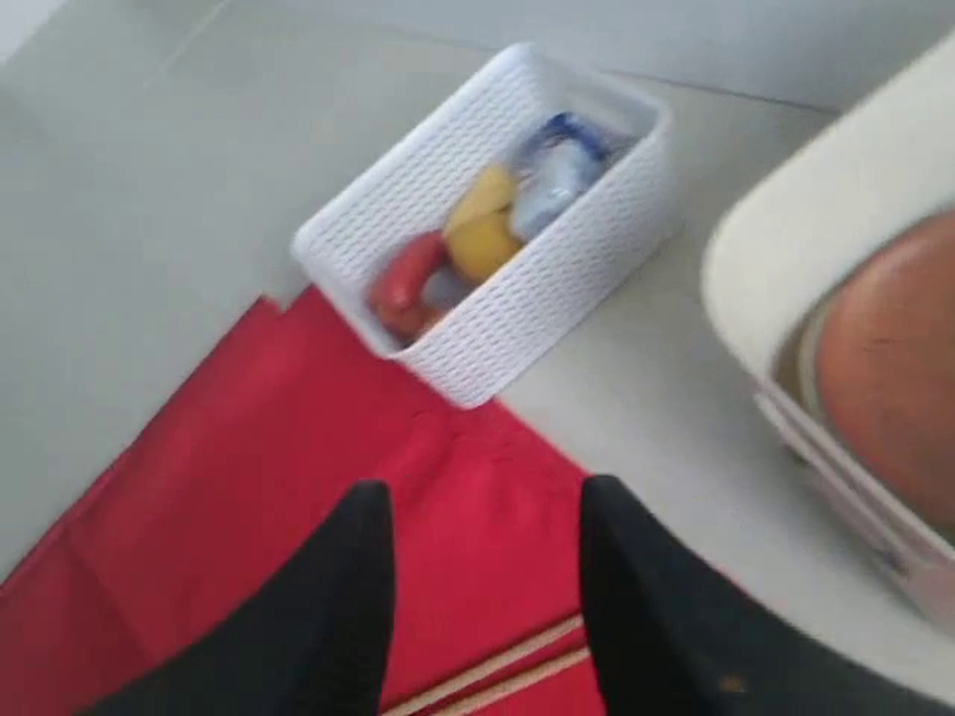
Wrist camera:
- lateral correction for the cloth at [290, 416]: left: 12.6 centimetres
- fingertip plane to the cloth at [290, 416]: 36.1 centimetres
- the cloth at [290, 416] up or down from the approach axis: down
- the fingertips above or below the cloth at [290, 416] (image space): below
